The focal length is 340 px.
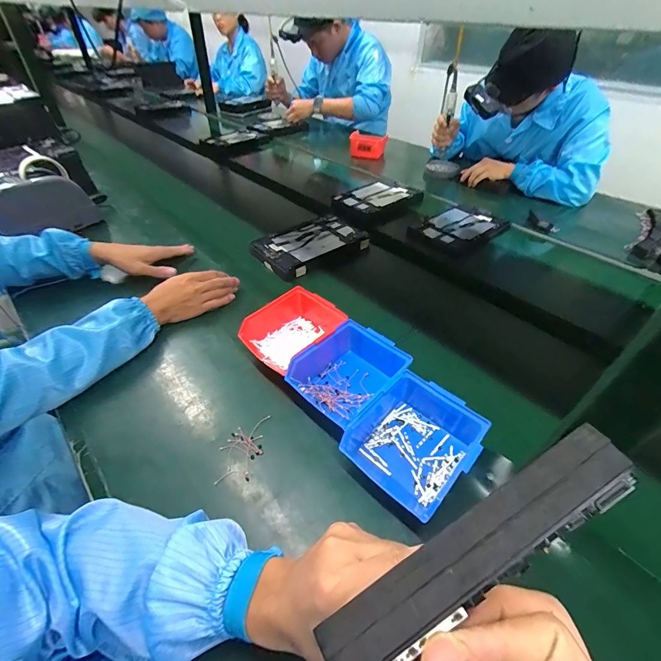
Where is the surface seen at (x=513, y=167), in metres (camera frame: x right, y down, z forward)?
(0.544, -0.485, 1.021)

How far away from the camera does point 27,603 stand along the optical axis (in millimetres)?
253

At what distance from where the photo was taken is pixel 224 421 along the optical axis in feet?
1.538

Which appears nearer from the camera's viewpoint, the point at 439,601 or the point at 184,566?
the point at 439,601

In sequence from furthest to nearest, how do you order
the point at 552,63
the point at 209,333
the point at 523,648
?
the point at 552,63, the point at 209,333, the point at 523,648

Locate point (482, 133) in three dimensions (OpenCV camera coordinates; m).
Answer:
(0.515, -0.668, 1.163)

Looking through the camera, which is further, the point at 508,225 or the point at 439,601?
the point at 508,225

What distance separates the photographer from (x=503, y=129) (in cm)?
109.8

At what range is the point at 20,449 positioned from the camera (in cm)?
59.6

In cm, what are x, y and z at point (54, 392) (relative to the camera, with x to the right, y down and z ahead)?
(-37.2, 8.4, 46.3)

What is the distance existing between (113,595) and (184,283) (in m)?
0.456

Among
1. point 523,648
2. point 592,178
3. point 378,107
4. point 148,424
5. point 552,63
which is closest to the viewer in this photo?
point 523,648

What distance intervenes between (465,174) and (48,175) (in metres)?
1.106

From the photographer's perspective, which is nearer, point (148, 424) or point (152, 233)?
point (148, 424)

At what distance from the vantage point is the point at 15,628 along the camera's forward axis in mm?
238

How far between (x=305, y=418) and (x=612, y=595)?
15.35 inches

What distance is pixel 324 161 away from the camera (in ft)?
5.070

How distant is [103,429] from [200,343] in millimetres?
180

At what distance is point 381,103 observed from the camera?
1525 millimetres

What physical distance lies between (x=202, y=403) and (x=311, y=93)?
5.719 feet

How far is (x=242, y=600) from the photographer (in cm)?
25.8

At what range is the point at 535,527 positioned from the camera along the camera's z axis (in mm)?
140

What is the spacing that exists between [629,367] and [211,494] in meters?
0.420
